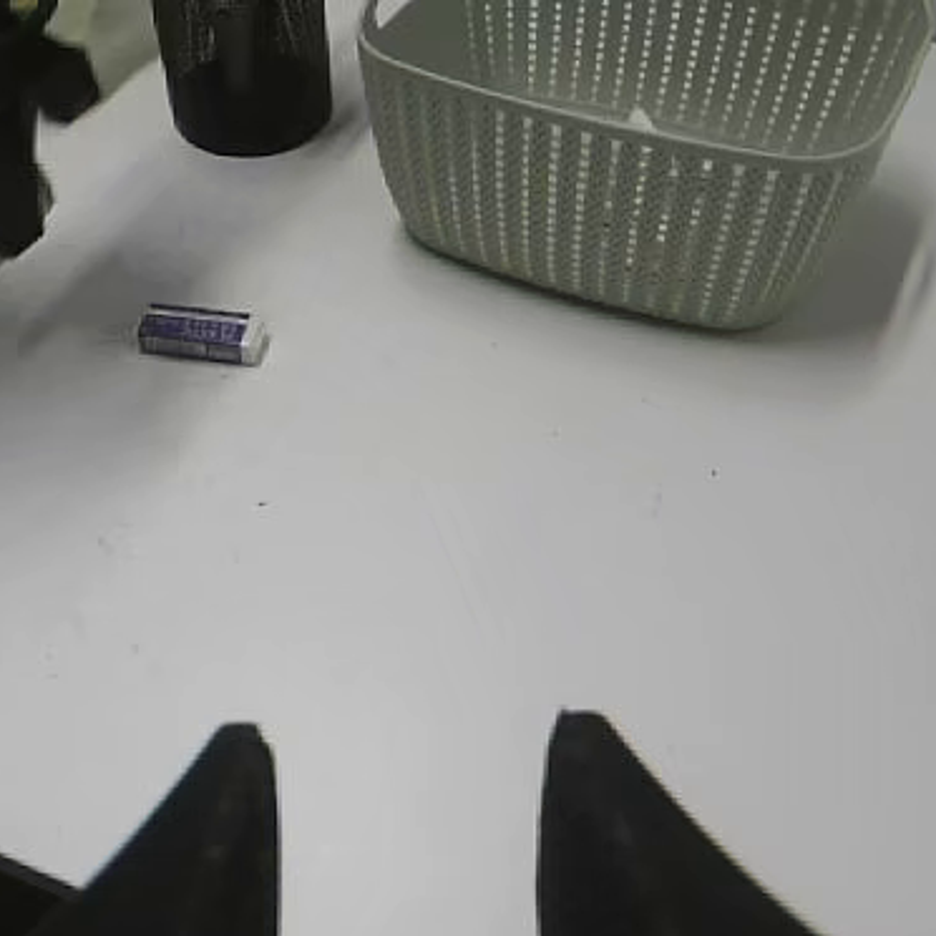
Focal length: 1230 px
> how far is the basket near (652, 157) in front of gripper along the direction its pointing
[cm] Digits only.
34.8
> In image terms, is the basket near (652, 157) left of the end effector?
No
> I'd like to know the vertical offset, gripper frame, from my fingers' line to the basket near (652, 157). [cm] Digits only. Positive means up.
2.2
